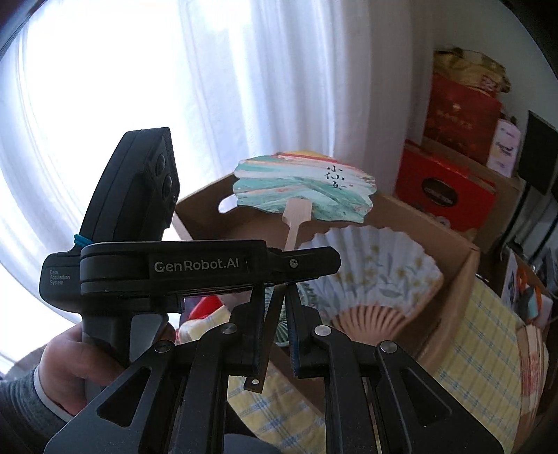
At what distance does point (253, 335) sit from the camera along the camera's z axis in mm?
79

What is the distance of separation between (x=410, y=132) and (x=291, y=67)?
1.514 ft

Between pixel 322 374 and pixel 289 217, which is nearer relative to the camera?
pixel 322 374

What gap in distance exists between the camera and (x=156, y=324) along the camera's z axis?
80 millimetres

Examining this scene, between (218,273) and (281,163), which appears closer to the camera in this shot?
(218,273)

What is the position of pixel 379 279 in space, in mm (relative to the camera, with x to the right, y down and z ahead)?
(124, 63, 237)

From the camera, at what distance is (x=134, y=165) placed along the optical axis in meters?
0.09

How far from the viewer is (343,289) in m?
0.25

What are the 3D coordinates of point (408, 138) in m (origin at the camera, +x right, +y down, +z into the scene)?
(0.398, -0.273, 0.535)

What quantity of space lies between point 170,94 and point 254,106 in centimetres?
14.2

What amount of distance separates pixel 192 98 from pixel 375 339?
40.8 centimetres

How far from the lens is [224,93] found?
289mm

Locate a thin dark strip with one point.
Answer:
(267, 335)

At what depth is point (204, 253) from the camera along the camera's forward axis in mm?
80

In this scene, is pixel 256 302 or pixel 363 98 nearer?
pixel 256 302

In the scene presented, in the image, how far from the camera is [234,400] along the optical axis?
0.19 meters

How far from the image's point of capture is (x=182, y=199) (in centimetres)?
32.8

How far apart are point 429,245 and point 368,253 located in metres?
0.09
